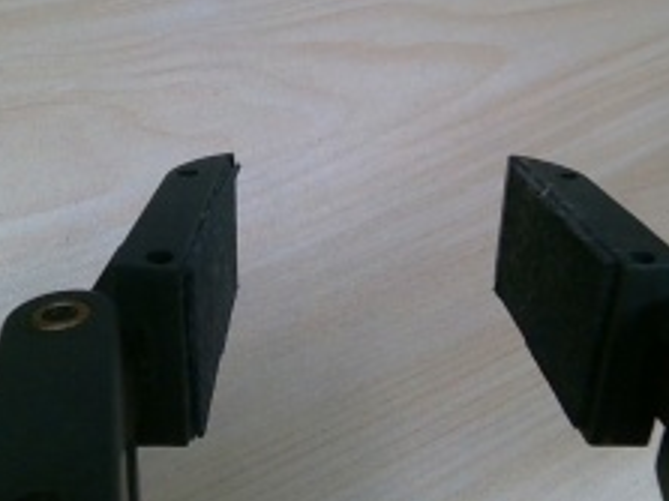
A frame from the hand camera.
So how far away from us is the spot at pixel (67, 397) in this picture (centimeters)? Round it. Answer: 6 centimeters
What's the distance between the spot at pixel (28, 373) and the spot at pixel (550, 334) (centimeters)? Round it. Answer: 7 centimeters
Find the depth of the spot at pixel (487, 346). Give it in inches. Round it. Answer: 6 inches
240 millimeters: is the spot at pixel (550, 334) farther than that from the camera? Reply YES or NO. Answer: NO
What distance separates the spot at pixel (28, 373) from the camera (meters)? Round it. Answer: 0.07 meters
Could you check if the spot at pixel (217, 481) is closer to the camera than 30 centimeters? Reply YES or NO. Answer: YES
